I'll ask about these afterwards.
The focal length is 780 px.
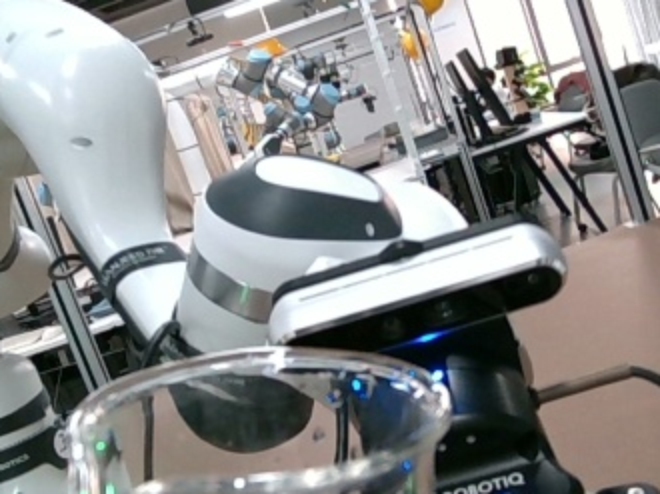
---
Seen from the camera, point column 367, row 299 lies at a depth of 31.1 centimetres.
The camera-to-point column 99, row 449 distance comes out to 11.5 centimetres.
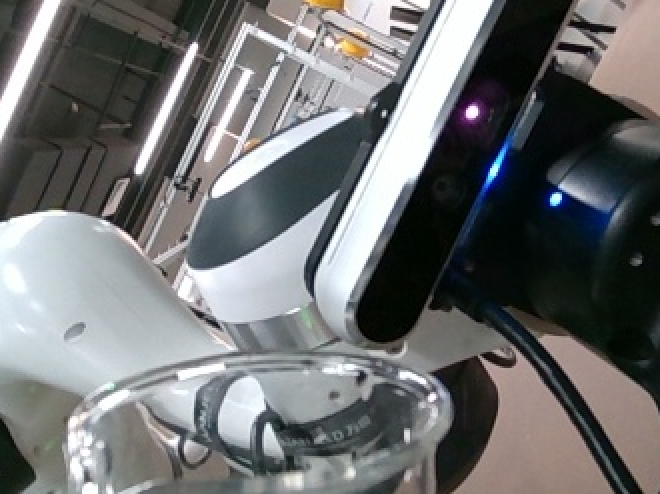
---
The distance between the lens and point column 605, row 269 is 18.8 centimetres.
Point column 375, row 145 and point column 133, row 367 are 28.8 centimetres apart.
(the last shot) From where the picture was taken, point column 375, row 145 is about 20.3 centimetres away.
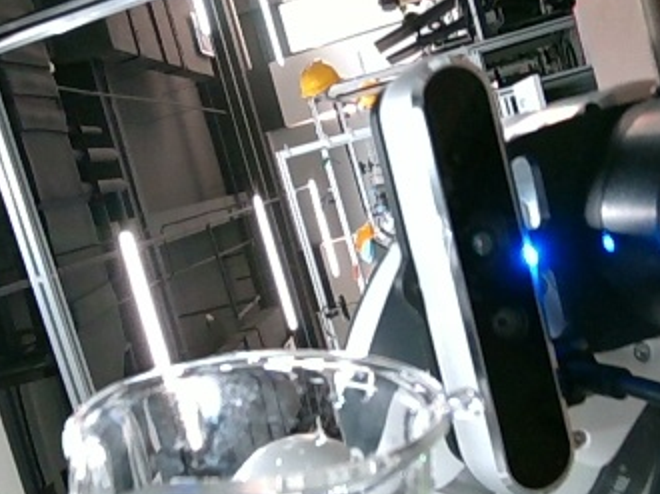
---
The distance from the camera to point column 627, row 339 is 20.6 centimetres.
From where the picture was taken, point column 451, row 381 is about 19.9 centimetres away.
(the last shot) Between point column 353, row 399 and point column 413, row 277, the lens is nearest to point column 353, row 399.
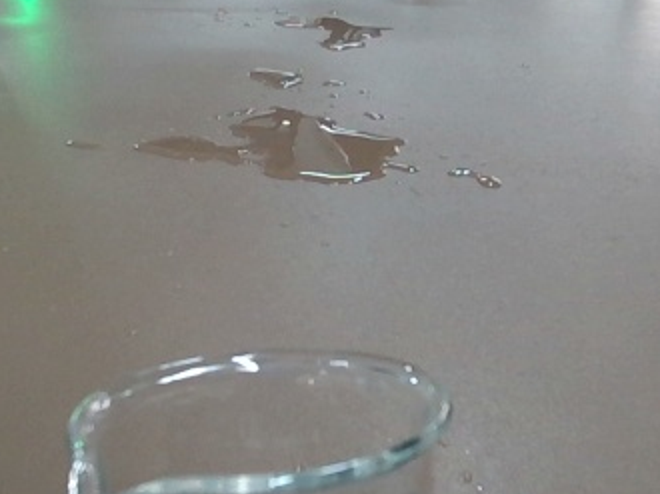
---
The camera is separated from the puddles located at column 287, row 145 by 42.4 centimetres.
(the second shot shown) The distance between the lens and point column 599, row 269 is 18.9 centimetres.
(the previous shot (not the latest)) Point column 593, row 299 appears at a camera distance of 20.6 centimetres.
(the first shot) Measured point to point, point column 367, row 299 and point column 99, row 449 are 20.2 centimetres apart.
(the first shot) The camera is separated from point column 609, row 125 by 147.6 centimetres.
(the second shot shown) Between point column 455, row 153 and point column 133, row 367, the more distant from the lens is point column 133, row 367.
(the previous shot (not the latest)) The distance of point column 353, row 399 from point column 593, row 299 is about 10.0 centimetres.
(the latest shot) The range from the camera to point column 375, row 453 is 18.9 centimetres.
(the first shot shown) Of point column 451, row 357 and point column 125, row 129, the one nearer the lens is point column 451, row 357.
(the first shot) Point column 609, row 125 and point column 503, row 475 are 131.1 centimetres apart.
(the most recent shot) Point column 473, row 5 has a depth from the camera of 85.6 centimetres.
